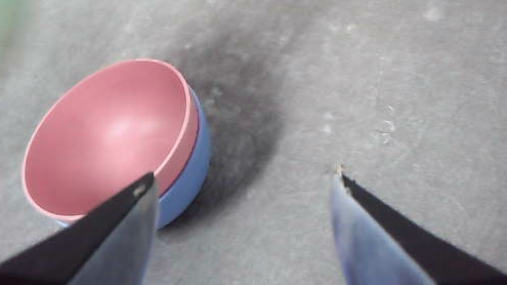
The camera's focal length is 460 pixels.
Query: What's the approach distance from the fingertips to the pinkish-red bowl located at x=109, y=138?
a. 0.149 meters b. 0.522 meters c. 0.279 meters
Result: c
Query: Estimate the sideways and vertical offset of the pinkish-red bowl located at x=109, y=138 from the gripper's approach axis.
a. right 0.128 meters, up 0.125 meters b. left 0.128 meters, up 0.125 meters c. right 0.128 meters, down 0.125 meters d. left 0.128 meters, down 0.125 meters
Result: d
